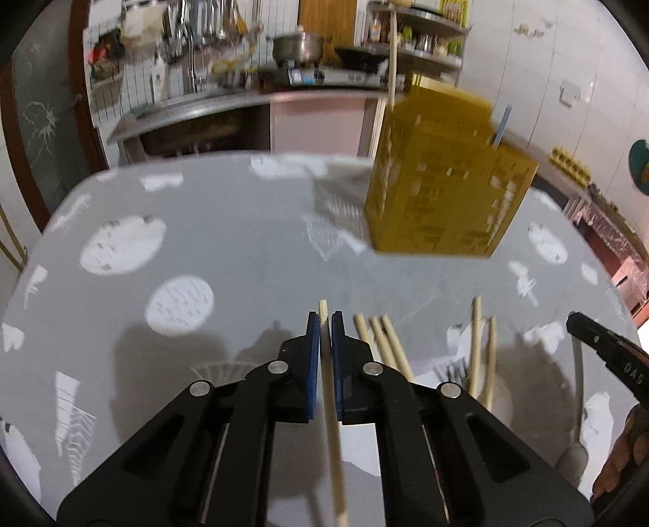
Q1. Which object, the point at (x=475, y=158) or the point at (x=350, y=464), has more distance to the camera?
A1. The point at (x=475, y=158)

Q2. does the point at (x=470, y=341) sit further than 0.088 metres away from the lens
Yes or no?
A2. Yes

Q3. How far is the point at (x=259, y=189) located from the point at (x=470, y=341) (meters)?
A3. 0.278 metres

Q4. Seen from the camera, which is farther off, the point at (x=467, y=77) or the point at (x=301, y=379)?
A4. The point at (x=467, y=77)

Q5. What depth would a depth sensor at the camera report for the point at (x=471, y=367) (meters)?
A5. 0.158 metres

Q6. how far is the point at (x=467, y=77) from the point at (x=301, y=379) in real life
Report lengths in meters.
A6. 2.087 metres

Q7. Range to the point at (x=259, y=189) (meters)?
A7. 0.291 metres

